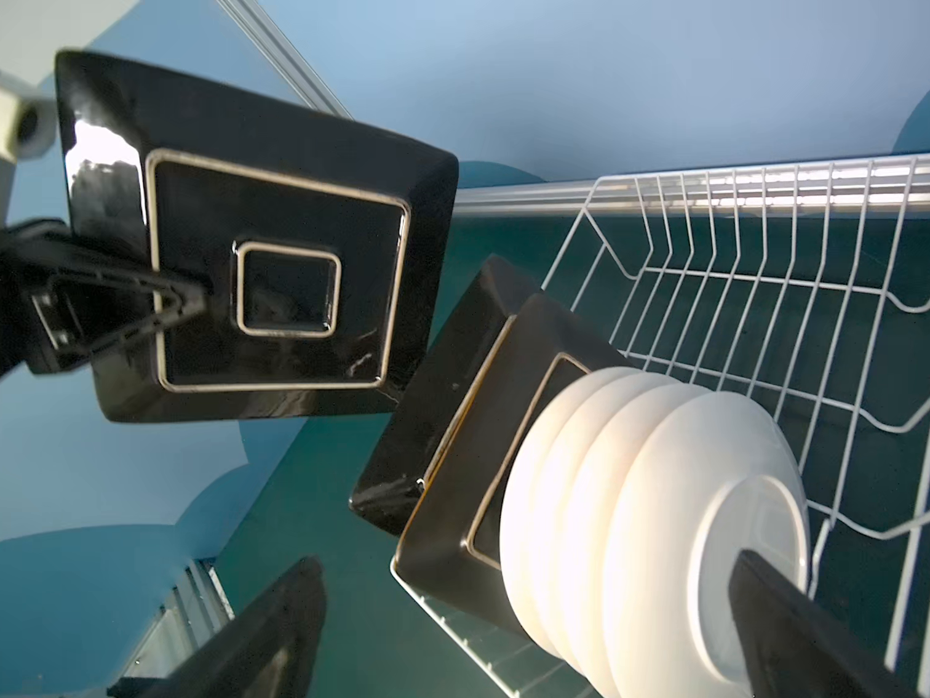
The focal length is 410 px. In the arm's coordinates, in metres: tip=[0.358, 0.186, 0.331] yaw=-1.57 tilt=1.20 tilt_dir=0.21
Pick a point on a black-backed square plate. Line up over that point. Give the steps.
Black-backed square plate: at (278, 201)
Going straight down, the gripper lands at: (683, 653)
Gap right in the picture ≈ -0.156 m
Gap up in the picture ≈ 0.209 m
Picture right, in the arm's axes = (cos(yaw), sin(yaw)) = (cos(-1.57), sin(-1.57)) = (0.001, -1.000)
Picture up, in the arm's axes = (-sin(yaw), cos(yaw)) = (1.000, 0.001)
Move = gap right * picture right + gap up * picture up = -0.156 * (0.001, -1.000) + 0.209 * (1.000, 0.001) = (0.209, 0.156) m
Target = tip + move = (0.358, 0.186) + (0.209, 0.156) = (0.567, 0.342) m
Distance to move = sqrt(0.209^2 + 0.156^2) = 0.261 m
Lined up to begin with (within 0.02 m)? 0.261 >= 0.02, so no
